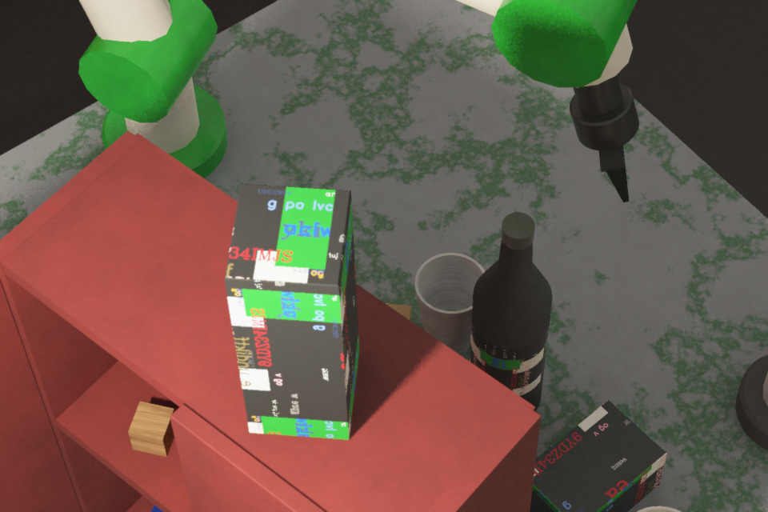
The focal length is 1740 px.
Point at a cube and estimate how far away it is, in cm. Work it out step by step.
Pixel: (152, 429)
Opposite edges: (147, 452), (157, 405)
Size in pixels = √((157 - 147)² + (452 - 405)²) = 48 px
Physical size ≈ 4.1 cm
Depth = focal length × physical size / size in pixels = 1740 × 4.1 / 48 = 148.6 cm
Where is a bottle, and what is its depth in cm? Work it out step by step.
Pixel: (513, 314)
Opposite edges: (473, 305), (549, 314)
Size in pixels = √((549 - 473)² + (314 - 305)²) = 77 px
Physical size ≈ 7.3 cm
Depth = focal length × physical size / size in pixels = 1740 × 7.3 / 77 = 165.0 cm
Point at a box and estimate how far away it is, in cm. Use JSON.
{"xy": [598, 466], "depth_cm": 169.3}
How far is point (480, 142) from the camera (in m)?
2.011
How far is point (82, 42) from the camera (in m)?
2.937
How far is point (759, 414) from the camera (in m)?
1.761
